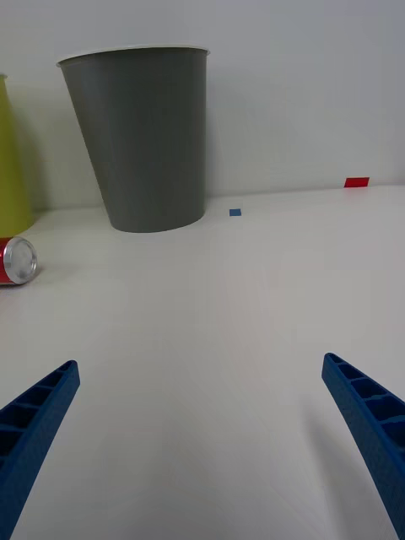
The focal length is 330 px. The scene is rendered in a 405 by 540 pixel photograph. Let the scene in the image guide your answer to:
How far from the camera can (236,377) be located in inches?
8.71

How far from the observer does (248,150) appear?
601 mm

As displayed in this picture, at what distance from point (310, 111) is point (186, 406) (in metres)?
0.551

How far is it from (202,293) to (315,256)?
5.71 inches

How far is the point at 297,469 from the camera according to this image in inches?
6.44

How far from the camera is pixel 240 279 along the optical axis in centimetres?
34.0

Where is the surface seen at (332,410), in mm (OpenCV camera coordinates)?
(76, 82, 192)

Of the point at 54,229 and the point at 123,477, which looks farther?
the point at 54,229

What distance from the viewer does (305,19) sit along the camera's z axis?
0.506m

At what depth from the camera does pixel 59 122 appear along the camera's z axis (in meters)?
0.581

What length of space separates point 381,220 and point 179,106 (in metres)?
0.316

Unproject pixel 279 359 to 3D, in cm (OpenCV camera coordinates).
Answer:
(5.5, 6.3, 23.3)

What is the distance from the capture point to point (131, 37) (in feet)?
1.700

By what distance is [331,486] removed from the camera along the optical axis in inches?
6.11

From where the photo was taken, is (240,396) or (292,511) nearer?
(292,511)

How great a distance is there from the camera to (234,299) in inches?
12.10

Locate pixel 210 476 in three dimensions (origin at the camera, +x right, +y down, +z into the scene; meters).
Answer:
(0.005, 0.103, 0.164)

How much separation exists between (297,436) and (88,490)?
11.1cm

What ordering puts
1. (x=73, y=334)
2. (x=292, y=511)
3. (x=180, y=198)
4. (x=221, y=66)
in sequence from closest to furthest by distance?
1. (x=292, y=511)
2. (x=73, y=334)
3. (x=180, y=198)
4. (x=221, y=66)

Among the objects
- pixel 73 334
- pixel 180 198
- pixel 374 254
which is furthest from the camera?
pixel 180 198

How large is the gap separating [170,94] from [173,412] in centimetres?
36.7

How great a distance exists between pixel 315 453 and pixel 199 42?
0.579 metres

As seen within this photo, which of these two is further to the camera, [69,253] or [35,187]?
[35,187]
